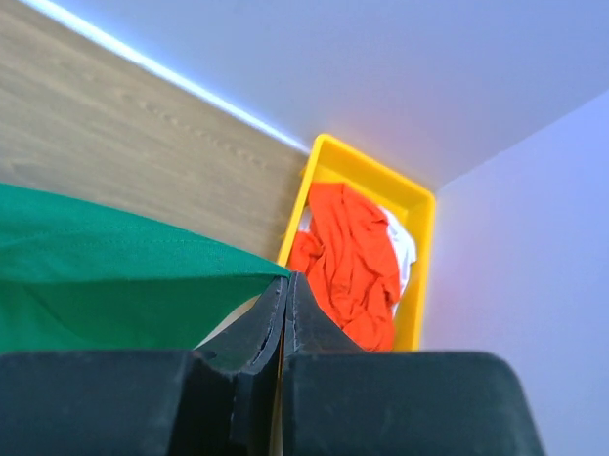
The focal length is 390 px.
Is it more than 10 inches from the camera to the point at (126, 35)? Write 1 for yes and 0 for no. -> 1
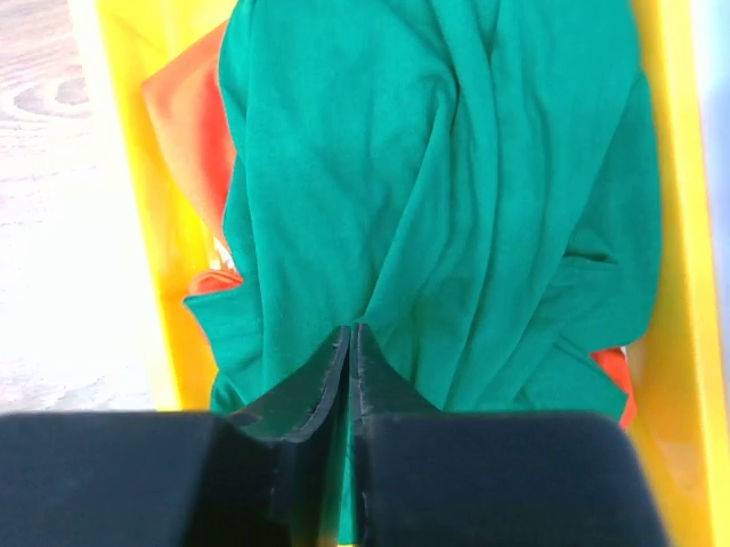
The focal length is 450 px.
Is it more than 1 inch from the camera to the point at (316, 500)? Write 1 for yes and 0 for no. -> 1
